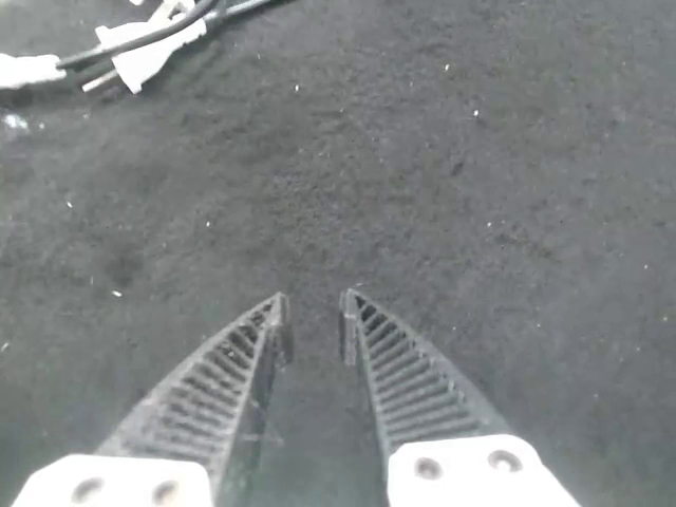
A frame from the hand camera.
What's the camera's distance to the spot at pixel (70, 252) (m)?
~0.172 m
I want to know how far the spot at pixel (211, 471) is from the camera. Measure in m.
~0.076 m
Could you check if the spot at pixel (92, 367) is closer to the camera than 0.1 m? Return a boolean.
false
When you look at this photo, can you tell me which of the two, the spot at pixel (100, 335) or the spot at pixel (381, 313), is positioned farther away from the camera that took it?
the spot at pixel (100, 335)
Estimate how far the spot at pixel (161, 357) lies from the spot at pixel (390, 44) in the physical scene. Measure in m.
~0.148 m
